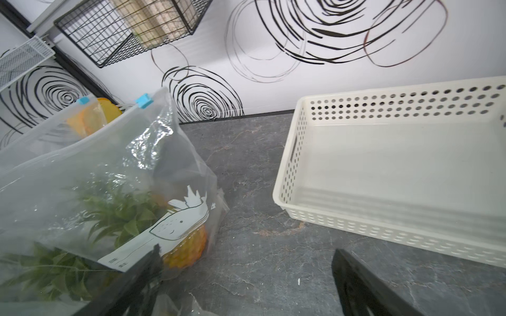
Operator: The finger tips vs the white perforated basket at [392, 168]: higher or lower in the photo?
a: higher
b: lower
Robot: b
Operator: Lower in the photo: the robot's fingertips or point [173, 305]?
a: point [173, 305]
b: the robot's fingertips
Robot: a
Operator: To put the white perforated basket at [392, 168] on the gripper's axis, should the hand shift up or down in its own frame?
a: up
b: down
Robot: b
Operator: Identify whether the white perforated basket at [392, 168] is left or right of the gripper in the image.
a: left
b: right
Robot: b
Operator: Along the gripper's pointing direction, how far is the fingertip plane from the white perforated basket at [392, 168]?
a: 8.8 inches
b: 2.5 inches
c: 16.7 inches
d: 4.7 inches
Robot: a
